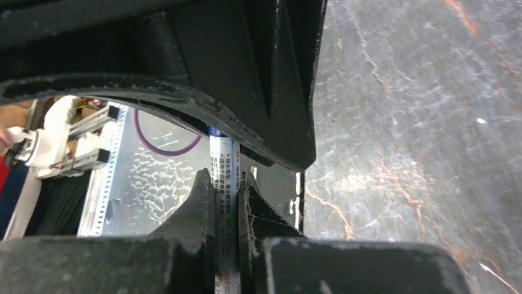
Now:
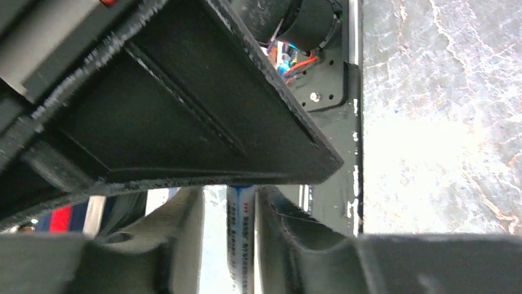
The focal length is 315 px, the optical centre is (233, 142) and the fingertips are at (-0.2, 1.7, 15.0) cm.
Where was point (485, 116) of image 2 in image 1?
[399, 123]
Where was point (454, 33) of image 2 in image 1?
[377, 61]
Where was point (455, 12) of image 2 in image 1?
[378, 46]
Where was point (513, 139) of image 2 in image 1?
[419, 140]
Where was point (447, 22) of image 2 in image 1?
[372, 53]
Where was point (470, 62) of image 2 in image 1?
[389, 82]
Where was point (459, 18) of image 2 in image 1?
[380, 50]
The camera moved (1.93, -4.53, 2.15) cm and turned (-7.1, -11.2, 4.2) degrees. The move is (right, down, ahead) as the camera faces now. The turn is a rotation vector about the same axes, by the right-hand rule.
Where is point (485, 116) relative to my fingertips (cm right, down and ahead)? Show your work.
Same point in image 1: (399, 123)
Lens distortion: small
Corrected for the turn = (399, 123) rotated by (7.1, 11.2, -4.2) degrees = (489, 61)
Shift in y = 61 - 116 = -55 px
Pixels from centre = 61 - 142 = -81 px
Depth = (focal length * move down - pixels from centre * move ahead) / shift = (315 * (-4.53) - (-81) * 2.15) / (-55) = (-1426.95 - (-174.15)) / (-55) = -1252.8 / (-55) = 22.8 cm
Right of the camera ≈ 18.4 cm
Down from the camera ≈ -1.9 cm
From the fingertips = (right, down, depth) - fingertips = (18.4, -1.9, 22.8) - (-0.2, 1.7, 15.0) = (18.6, -3.6, 7.8) cm
Between the fingers? no
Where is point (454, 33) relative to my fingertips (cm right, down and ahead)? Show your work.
Same point in image 1: (377, 61)
Lens distortion: small
Corrected for the turn = (377, 61) rotated by (7.1, 11.2, -4.2) degrees = (460, -10)
Shift in y = -10 - 33 = -43 px
Pixels from centre = -10 - 142 = -152 px
Depth = (focal length * move down - pixels from centre * move ahead) / shift = (315 * (-4.53) - (-152) * 2.15) / (-43) = (-1426.95 - (-326.8)) / (-43) = -1100.15 / (-43) = 25.6 cm
Right of the camera ≈ 18.2 cm
Down from the camera ≈ -8.9 cm
From the fingertips = (right, down, depth) - fingertips = (18.2, -8.9, 25.6) - (-0.2, 1.7, 15.0) = (18.4, -10.6, 10.6) cm
Between the fingers? no
